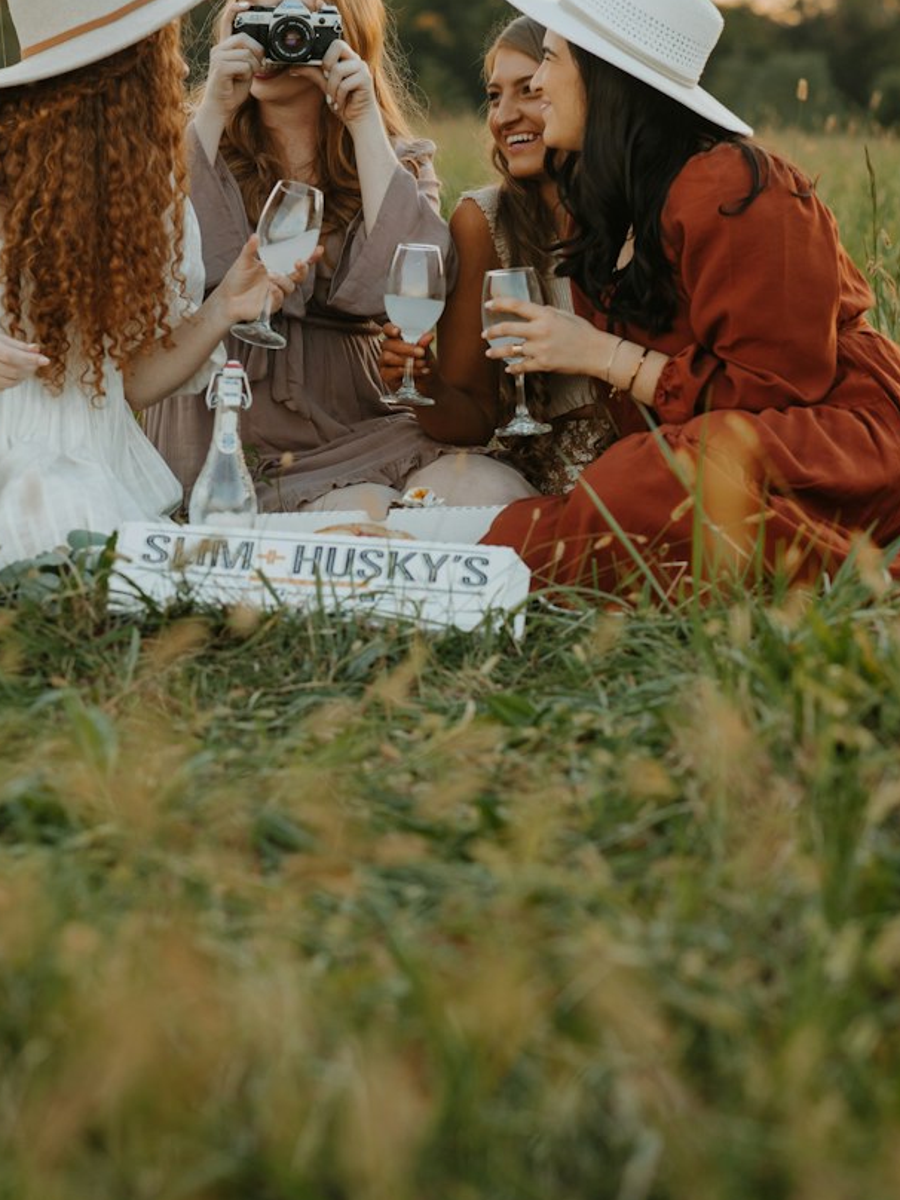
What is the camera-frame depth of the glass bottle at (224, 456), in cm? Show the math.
Edge pixels: (228, 361), (228, 522)
Real size across the view ≈ 32.0 cm
Size in the image = 522 − 361 = 161 px
Focal length ≈ 1850 px
Distance from the camera = focal length × real size / size in the image = 1850 × 32.0 / 161 = 367.7 cm
